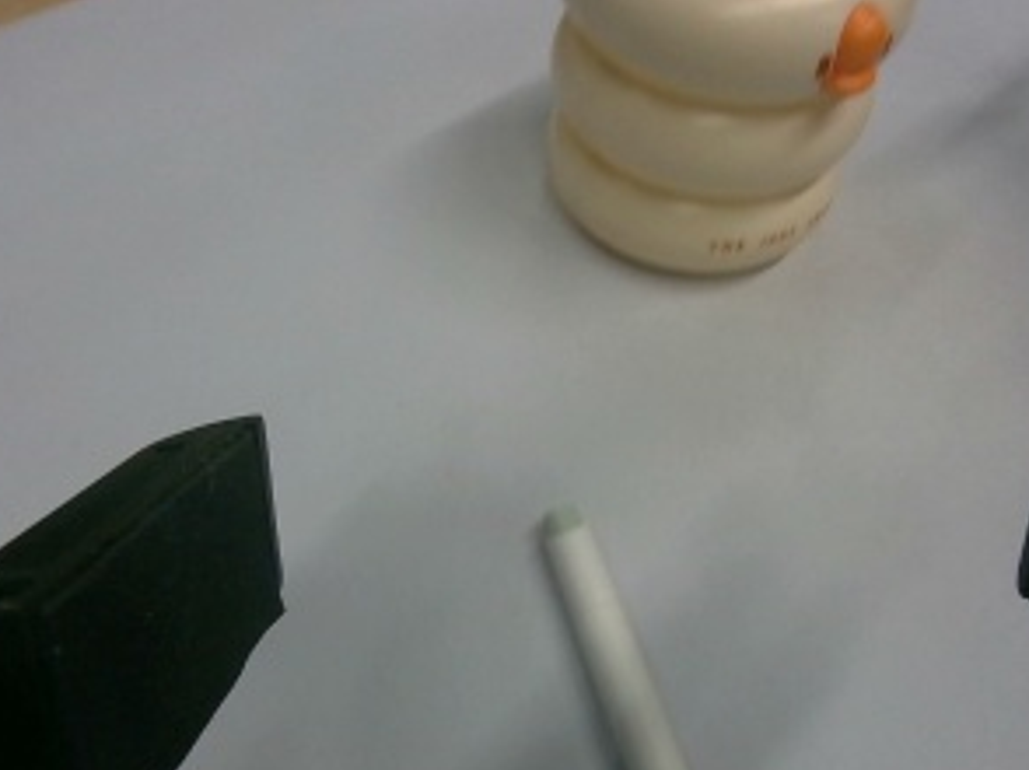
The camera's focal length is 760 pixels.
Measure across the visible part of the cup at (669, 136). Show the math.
Physical size ≈ 9.9 cm
Endpoints: (547, 136), (855, 136)
Size in pixels = 855 - 547 = 308 px
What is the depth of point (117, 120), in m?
0.290
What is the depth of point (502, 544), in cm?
20.8
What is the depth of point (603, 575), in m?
0.199
